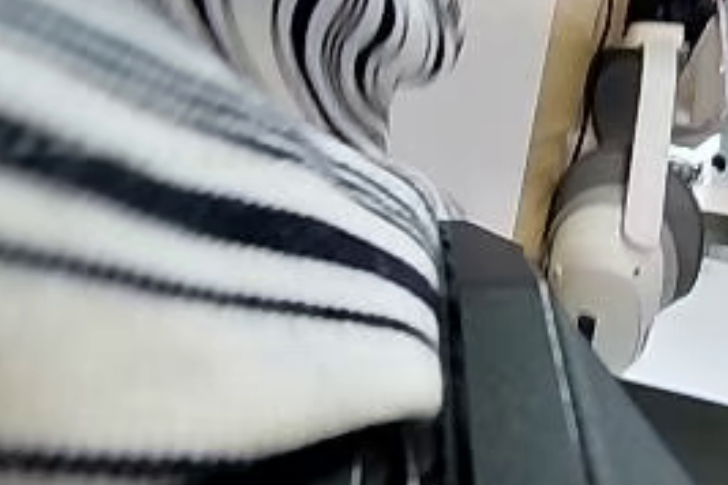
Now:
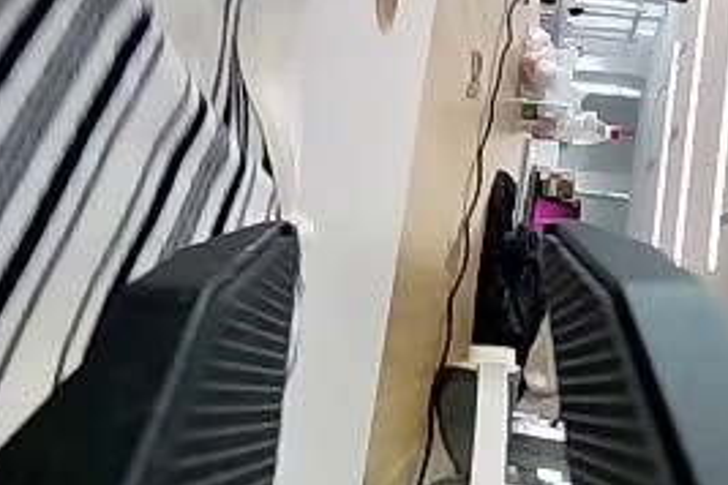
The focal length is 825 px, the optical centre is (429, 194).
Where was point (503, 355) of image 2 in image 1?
[671, 32]
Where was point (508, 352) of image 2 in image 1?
[677, 30]
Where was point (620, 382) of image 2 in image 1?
on the gripper
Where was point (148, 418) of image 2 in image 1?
on the gripper
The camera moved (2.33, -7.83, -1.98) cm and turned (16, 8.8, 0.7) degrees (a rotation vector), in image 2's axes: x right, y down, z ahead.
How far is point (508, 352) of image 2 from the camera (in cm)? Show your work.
Same point in image 1: (677, 30)
Lens distortion: small
Without the rotation = (677, 30) rotated by (-16, -8.8, -0.7) degrees = (540, 262)
Shift in y = 262 - 352 = -90 px
Pixels from centre = 262 - 194 = 68 px
Depth = (focal length × move down - pixels from centre × move ahead) / shift = (825 × (-7.83) - 68 × (-1.98)) / (-90) = (-6459.75 - (-134.64)) / (-90) = -6325.11 / (-90) = 70.3 cm
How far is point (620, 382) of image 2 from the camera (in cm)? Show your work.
Same point in image 1: it moves with the camera, so can't triangulate
Estimated depth ≈ 7.0 cm
